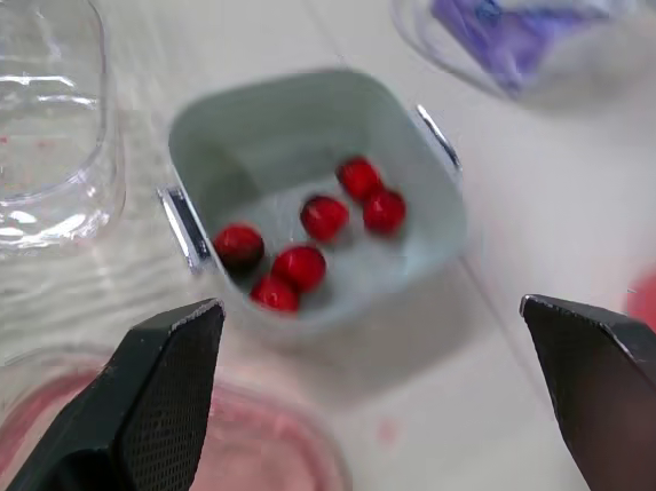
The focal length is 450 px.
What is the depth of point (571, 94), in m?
0.40
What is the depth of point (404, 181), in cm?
30.2
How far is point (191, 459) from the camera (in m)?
0.08
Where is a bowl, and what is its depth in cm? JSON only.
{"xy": [257, 157], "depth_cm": 29.7}
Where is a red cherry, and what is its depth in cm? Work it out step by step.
Pixel: (300, 266)
Edges: (281, 252), (321, 279)
Apparent span = sqrt((321 - 281)**2 + (279 - 252)**2) = 48 px
Physical span ~ 2.8 cm
Distance from the camera = focal length * physical span / apparent span = 450 * 2.8 / 48 = 26.2 cm
